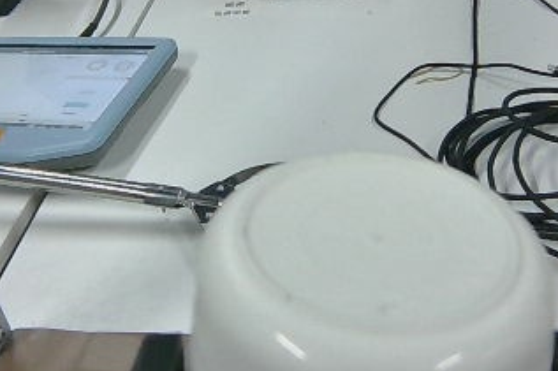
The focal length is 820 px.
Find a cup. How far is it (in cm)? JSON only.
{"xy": [368, 333], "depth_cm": 11.2}
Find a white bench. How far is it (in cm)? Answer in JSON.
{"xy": [523, 60], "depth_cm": 86.6}
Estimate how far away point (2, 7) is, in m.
1.11
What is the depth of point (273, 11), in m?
1.03
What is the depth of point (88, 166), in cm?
79.0
